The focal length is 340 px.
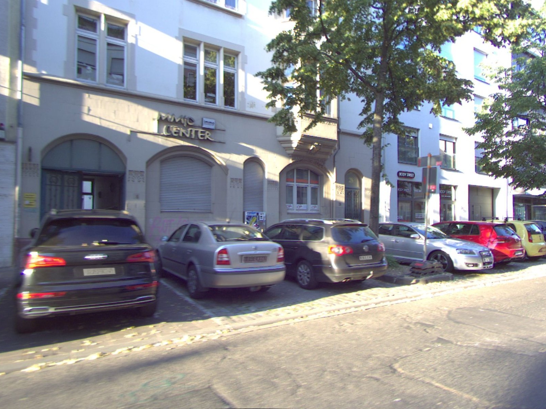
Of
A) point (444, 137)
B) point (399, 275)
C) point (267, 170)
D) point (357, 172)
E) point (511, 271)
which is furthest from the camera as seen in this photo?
point (444, 137)

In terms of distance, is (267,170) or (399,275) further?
(267,170)

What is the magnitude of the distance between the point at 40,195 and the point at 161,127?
13.9ft

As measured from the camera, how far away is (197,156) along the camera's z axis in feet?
41.1

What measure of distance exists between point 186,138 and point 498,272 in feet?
34.5

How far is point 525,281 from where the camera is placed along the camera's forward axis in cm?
852

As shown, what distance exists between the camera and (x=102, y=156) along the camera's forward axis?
1066 cm

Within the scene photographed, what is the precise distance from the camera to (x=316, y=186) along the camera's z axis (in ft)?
52.0

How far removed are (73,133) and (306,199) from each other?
9639 mm

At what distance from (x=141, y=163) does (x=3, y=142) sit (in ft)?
12.3

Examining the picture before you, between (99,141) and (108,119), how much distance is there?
73 centimetres

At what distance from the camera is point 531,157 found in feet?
62.0

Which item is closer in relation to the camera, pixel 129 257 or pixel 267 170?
pixel 129 257

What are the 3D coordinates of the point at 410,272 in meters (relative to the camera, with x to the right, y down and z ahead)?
(3.47, 1.66, 8.70)

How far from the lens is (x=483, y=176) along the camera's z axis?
76.1ft

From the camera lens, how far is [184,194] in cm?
1232

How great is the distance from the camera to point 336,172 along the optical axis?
1597cm

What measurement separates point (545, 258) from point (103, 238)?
14.9 metres

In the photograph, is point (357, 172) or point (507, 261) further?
point (357, 172)

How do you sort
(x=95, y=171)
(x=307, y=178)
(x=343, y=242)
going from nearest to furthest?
(x=343, y=242) → (x=95, y=171) → (x=307, y=178)

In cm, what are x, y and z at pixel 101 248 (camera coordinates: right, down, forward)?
(-228, 56, 433)

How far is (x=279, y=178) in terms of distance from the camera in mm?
14417

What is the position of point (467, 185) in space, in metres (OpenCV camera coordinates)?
(12.98, -1.20, 23.20)
